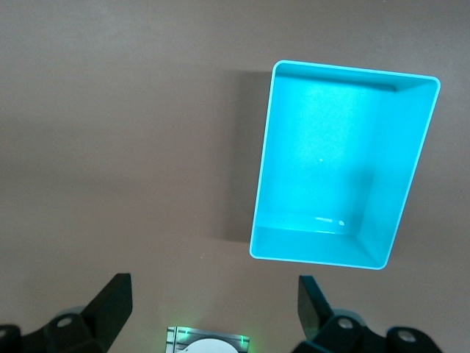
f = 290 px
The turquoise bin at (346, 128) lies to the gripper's right.
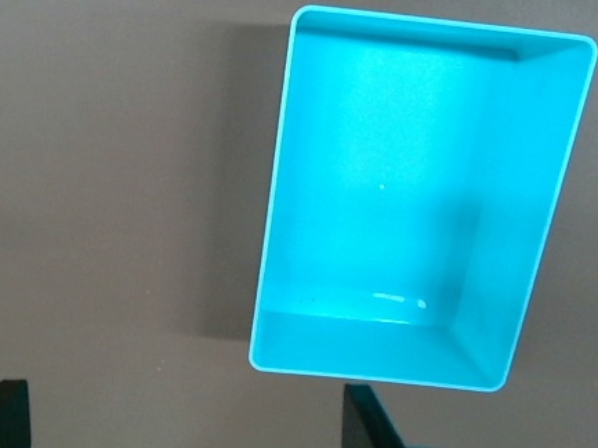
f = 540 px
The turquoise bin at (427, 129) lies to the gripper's right.
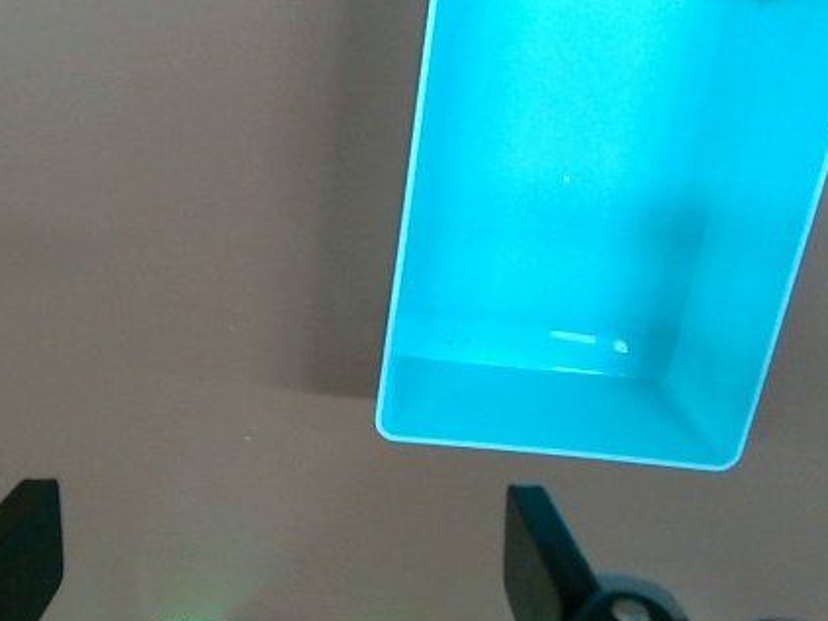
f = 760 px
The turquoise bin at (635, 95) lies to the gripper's right.
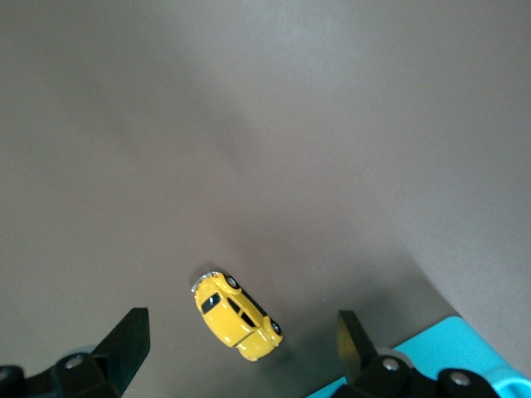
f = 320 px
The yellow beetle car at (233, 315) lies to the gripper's left.
